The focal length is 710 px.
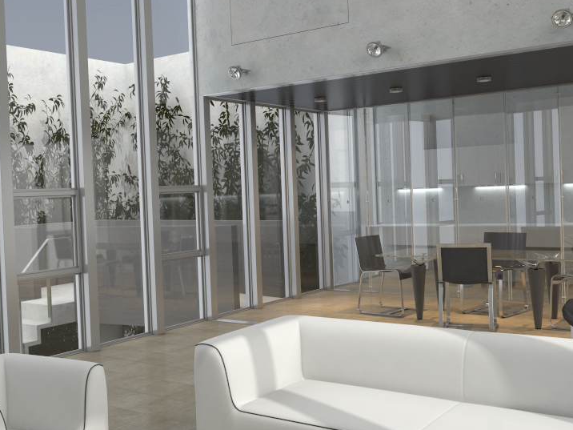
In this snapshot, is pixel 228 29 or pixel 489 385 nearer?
pixel 489 385

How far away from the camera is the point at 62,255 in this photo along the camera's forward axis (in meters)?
6.85

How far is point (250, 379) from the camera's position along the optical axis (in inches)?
156

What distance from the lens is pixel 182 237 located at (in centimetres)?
826

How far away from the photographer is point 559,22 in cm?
593

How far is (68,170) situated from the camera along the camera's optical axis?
692cm

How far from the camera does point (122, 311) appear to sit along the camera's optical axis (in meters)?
7.48

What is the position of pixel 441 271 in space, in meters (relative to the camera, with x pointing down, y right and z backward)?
(0.59, 1.60, -7.38)

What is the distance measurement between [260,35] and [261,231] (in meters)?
2.76

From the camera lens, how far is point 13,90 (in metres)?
6.42

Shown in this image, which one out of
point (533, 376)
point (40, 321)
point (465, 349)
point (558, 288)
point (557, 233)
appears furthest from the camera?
point (557, 233)

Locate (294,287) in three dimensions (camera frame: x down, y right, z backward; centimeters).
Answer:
(101, 12, -1000)

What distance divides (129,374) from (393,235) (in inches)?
200

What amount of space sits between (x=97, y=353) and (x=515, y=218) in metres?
5.44

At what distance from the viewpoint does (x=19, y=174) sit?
6.47m

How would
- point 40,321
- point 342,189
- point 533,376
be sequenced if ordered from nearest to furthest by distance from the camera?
point 533,376
point 40,321
point 342,189

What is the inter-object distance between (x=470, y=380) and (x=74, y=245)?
4.47 m

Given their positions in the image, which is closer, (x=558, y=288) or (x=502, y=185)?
(x=558, y=288)

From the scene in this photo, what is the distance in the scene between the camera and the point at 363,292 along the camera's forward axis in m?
10.4

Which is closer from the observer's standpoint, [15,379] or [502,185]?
[15,379]

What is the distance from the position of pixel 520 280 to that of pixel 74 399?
7.00 m

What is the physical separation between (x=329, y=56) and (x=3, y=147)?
335 cm

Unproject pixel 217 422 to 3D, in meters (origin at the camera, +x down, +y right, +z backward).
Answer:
(1.13, -0.38, -3.86)
